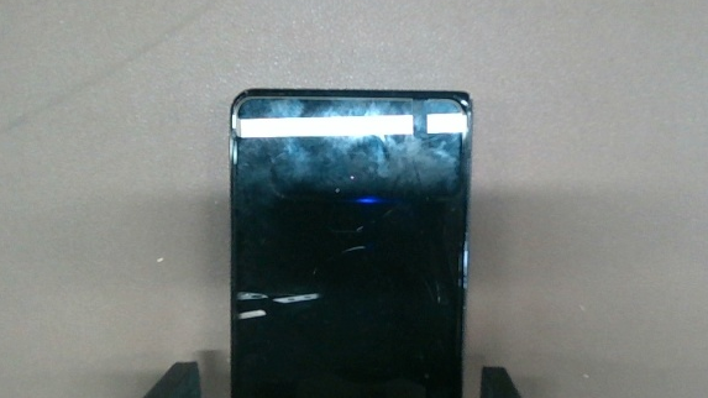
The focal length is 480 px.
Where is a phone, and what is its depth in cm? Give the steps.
Pixel: (350, 179)
Edges: (231, 294), (463, 294)
Size in the image = 463 - 231 = 232 px
Real size ≈ 6.9 cm
Distance from the camera = focal length · real size / size in the image = 480 · 6.9 / 232 = 14.3 cm
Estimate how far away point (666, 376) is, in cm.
15.4
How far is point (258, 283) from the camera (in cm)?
14.0
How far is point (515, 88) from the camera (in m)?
0.146
